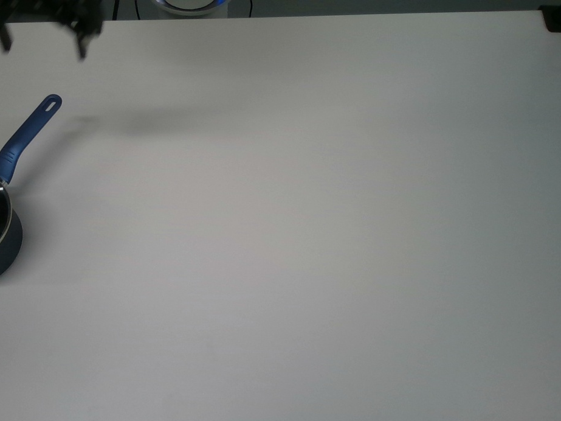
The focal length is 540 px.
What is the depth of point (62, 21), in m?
0.61
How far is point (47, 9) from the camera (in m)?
0.59
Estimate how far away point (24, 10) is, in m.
0.60
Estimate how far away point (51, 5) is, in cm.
59.4
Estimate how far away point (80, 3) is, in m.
0.59
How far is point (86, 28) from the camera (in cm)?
62.8
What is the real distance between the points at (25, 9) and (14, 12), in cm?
1.5
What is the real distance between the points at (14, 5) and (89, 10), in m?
0.08
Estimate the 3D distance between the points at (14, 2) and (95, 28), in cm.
8.7
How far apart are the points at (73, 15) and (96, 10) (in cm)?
3.3
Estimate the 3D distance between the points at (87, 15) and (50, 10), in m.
0.04
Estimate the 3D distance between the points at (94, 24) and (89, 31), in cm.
1.5
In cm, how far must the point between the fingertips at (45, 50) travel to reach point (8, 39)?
4.5
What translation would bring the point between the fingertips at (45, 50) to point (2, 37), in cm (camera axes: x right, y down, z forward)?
-4.1, -0.7, -2.9
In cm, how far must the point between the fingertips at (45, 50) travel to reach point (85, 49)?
5.5
